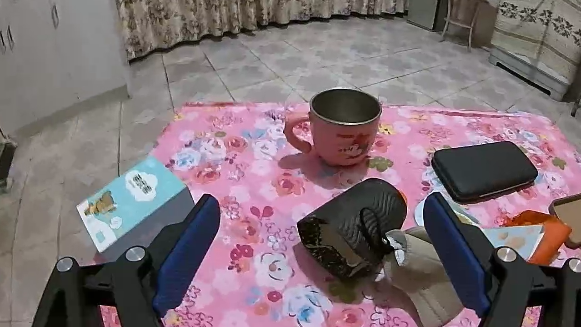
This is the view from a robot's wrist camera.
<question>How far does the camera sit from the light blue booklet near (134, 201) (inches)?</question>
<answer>I'd estimate 8.1 in.</answer>
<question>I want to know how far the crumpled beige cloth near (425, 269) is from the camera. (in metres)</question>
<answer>Roughly 0.173 m.</answer>
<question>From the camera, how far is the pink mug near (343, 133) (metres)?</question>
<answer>Maybe 0.282 m.</answer>
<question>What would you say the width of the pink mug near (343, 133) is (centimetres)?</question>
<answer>It's about 7.6 cm across.</answer>
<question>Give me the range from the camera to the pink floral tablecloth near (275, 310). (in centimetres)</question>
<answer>The camera is 18.4 cm from the pink floral tablecloth near (275, 310).</answer>
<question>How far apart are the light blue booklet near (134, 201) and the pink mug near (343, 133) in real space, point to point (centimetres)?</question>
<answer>They're about 21.4 cm apart.</answer>
